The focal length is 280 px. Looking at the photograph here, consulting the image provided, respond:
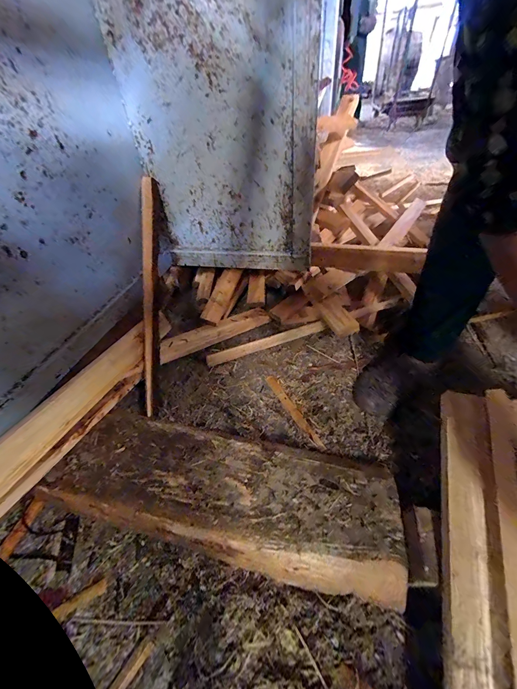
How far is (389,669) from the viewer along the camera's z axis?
0.286 metres

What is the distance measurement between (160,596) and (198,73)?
0.751 m

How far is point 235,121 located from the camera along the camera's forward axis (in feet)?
1.577

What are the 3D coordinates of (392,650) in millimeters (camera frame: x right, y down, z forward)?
(142, 325, 292)

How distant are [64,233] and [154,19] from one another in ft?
1.160

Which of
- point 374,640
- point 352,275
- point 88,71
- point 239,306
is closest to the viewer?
point 374,640

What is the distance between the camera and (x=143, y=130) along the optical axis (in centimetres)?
51.4

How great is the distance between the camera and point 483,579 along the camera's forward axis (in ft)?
0.880

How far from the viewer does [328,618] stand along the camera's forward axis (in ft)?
1.009

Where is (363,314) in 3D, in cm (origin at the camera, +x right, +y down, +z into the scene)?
(24.7, -7.0, 64.8)

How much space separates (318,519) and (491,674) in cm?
17.6

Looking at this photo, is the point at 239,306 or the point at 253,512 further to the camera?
the point at 239,306

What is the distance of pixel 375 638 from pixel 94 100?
821mm

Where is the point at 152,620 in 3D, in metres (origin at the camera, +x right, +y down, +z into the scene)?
(-0.121, 0.316, 0.315)

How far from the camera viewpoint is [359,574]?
1.027 feet

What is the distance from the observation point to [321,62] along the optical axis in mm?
394

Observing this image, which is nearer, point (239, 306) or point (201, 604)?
point (201, 604)

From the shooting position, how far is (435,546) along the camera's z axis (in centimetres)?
29.7

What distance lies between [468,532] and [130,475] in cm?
40.8

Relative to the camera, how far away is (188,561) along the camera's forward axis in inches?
13.84

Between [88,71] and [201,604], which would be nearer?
[201,604]

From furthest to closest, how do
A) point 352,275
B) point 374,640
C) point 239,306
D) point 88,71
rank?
point 239,306
point 352,275
point 88,71
point 374,640

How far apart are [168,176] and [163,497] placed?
0.584m
